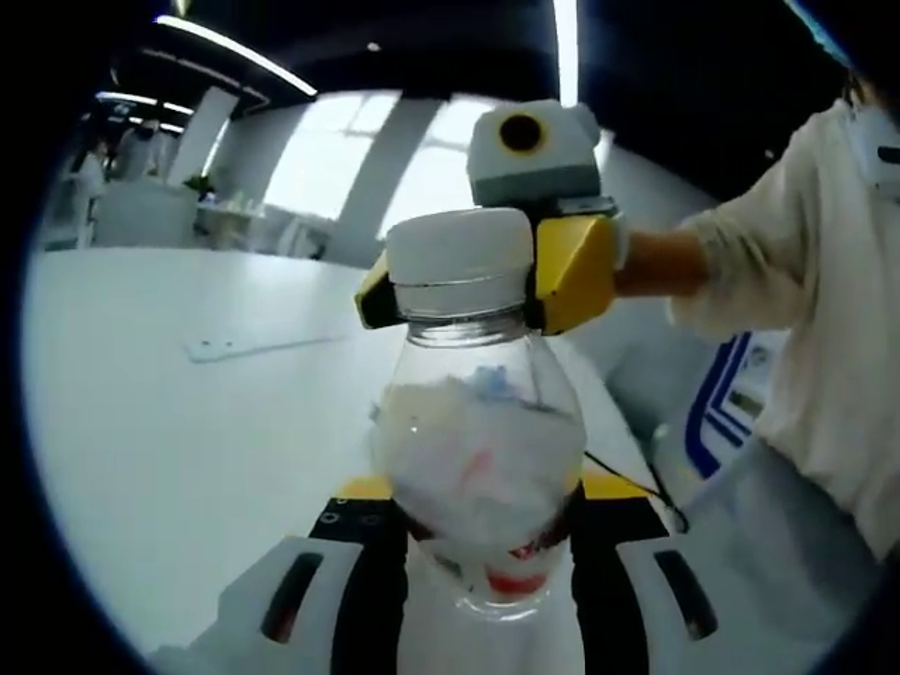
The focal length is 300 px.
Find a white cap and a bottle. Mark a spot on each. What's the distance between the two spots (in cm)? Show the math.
White cap: at (457, 263), depth ≈ 6.4 cm
Bottle: at (480, 429), depth ≈ 6.9 cm
Offset across the image ≈ 3.8 cm
Depth offset = 6.9 - 6.4 = 0.5 cm
Total distance = sqrt(offset across the image^2 + depth offset^2) = sqrt(3.8^2 + 0.5^2) = 3.8 cm
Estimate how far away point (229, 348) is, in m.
0.266
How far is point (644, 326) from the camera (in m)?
2.103
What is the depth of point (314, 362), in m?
0.344
